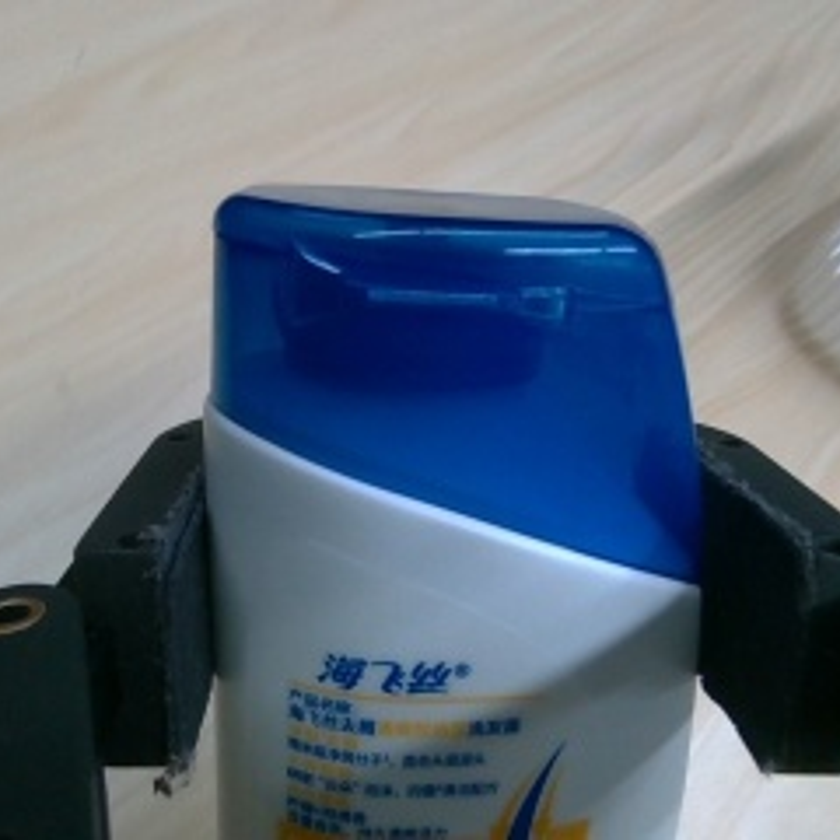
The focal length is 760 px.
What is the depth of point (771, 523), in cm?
7.6
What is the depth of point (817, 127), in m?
0.367
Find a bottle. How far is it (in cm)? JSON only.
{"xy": [446, 418], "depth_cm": 7.1}
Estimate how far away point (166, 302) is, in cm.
23.8
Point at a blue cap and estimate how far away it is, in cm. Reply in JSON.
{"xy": [446, 351], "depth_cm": 7.0}
